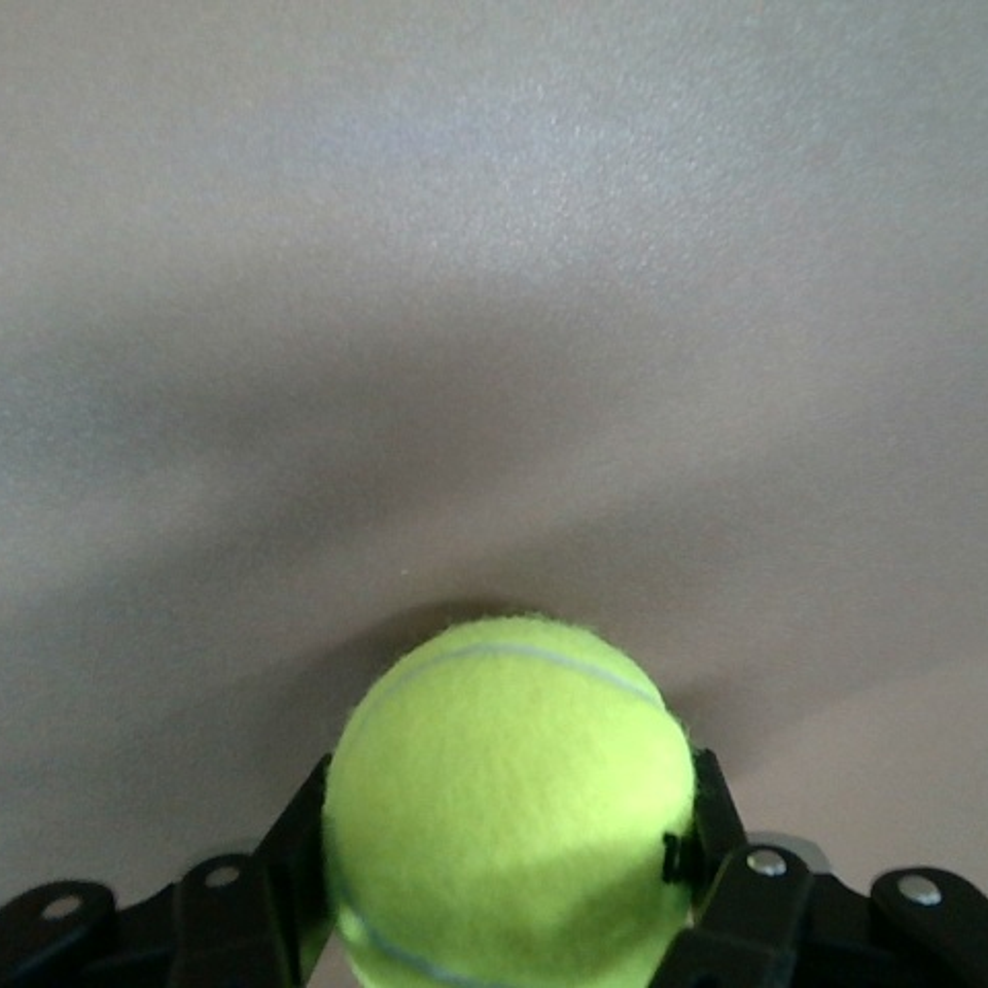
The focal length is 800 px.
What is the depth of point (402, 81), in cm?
13.7
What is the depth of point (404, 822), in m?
0.120
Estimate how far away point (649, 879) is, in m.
0.121
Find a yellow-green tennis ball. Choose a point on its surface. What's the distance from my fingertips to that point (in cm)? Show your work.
Where the fingertips would meet: pixel (518, 787), depth ≈ 16.4 cm
Yellow-green tennis ball: pixel (513, 770), depth ≈ 12.1 cm
Ahead = object depth - fingertip depth = 12.1 - 16.4 = -4.3 cm
Right of the fingertips ≈ 0.2 cm
Down from the fingertips ≈ -1.8 cm
Straight-line distance = √(ahead² + right² + down²) = √((-4.3)² + 0.2² + (-1.8)²) = 4.7 cm
